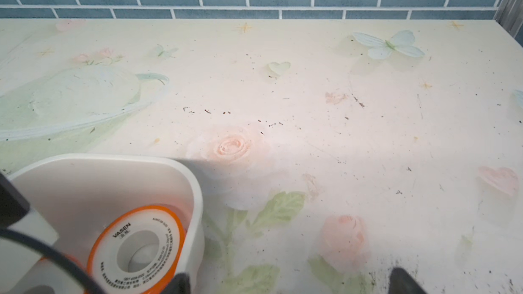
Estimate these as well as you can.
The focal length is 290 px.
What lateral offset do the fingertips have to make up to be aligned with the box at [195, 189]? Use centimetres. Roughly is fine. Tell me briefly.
Looks like 7 centimetres to the left.
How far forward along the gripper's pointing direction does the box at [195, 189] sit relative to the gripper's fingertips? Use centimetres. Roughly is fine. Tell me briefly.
About 10 centimetres.
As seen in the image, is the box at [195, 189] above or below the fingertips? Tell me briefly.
In the image, the box at [195, 189] is above the fingertips.
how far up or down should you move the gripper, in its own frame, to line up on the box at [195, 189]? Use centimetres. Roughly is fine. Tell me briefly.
Go 5 centimetres down.
